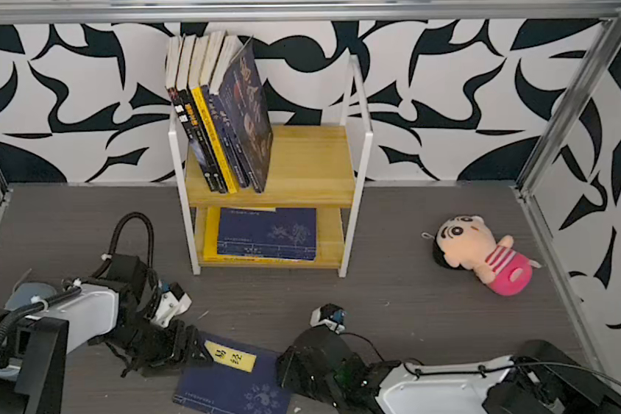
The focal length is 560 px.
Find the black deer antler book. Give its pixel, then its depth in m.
(205, 144), 0.860 m
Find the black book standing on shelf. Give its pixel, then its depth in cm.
(176, 95), 79.8 cm
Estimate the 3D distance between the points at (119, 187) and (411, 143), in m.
0.647
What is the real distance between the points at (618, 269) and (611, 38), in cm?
41.1
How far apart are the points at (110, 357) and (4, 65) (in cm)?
61.7
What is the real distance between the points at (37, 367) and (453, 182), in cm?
106.6
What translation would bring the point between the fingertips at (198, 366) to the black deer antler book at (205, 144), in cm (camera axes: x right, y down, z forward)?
1.7, -35.8, -7.0
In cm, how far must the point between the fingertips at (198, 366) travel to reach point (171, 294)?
12.9
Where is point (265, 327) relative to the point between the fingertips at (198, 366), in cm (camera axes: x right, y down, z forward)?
11.5, -5.3, 8.0
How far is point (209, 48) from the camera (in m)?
0.863
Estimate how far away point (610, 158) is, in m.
1.017
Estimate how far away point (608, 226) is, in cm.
101.4
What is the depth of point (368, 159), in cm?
84.2
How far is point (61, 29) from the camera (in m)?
1.004
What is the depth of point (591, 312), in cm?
108.6
